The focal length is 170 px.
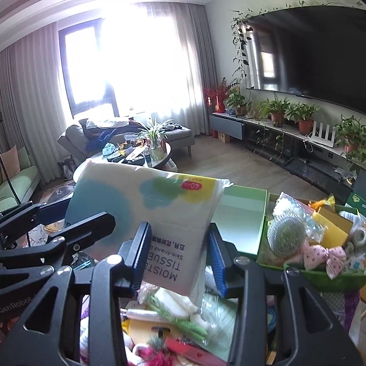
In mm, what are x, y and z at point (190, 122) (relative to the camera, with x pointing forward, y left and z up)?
(2595, -129, 939)

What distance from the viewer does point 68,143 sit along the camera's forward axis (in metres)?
1.369

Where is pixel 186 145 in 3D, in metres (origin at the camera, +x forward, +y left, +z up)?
(1.978, -0.042, 0.436)

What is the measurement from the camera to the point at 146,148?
100.2 centimetres

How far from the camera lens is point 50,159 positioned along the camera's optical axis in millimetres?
1924

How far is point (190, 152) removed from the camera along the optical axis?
2.174 m

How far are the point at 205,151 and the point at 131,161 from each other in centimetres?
136.9

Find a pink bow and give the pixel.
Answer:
(323, 253)

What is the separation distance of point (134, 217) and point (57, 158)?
2569mm

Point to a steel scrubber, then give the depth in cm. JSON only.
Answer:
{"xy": [287, 234], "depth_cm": 24.9}

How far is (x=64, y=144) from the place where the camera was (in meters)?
1.361

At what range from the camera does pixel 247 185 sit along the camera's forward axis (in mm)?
1435

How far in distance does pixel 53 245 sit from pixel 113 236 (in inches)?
2.08

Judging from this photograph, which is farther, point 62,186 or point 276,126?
point 62,186

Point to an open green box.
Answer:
(262,208)

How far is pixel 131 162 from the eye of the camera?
3.137ft

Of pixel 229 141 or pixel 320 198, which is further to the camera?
pixel 229 141

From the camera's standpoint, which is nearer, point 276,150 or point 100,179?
point 100,179

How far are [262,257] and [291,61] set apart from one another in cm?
174.9

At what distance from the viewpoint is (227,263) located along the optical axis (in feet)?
0.247
